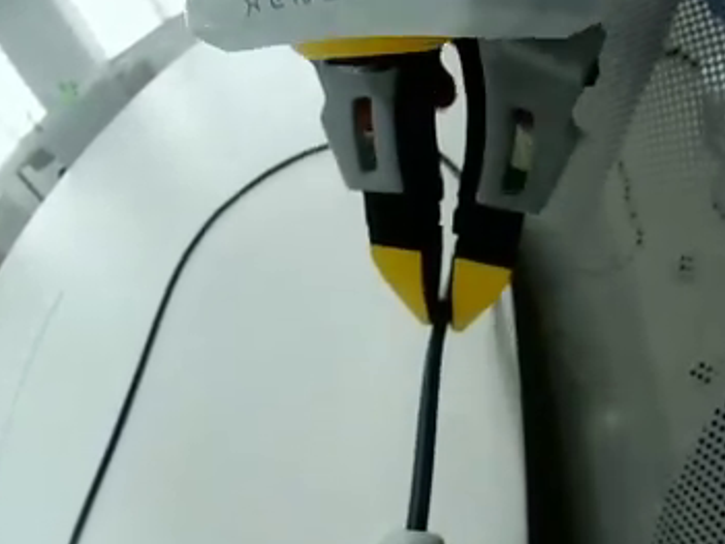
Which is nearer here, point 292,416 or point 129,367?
point 292,416

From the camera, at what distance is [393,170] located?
136 millimetres

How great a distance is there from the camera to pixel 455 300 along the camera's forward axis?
0.157 metres

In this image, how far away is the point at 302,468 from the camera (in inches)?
8.41

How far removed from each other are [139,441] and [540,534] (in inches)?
10.68

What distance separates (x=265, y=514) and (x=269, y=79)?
70.2cm

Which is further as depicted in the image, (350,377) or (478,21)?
(350,377)

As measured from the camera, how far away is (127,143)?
893 millimetres

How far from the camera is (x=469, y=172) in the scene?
126mm

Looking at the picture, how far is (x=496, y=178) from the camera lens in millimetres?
119

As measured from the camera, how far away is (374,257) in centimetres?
16.2

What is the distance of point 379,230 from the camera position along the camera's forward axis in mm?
155

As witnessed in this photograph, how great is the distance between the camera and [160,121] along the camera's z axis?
2.880 feet

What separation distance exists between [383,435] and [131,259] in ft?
1.277

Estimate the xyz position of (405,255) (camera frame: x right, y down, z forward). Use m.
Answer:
(0.015, -0.006, 0.155)

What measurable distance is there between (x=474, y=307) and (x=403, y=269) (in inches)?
1.14

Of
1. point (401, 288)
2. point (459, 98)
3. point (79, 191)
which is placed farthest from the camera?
point (79, 191)

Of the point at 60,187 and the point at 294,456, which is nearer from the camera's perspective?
the point at 294,456

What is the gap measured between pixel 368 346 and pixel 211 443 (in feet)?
0.383

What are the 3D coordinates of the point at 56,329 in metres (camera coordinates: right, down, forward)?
(-0.387, 0.049, 0.451)

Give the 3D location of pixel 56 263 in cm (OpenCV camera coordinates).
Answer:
(-51.1, -4.3, 60.5)

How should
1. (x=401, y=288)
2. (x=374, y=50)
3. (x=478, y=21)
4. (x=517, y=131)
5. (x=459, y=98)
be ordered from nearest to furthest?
1. (x=478, y=21)
2. (x=374, y=50)
3. (x=517, y=131)
4. (x=401, y=288)
5. (x=459, y=98)

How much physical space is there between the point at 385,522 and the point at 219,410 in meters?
0.135
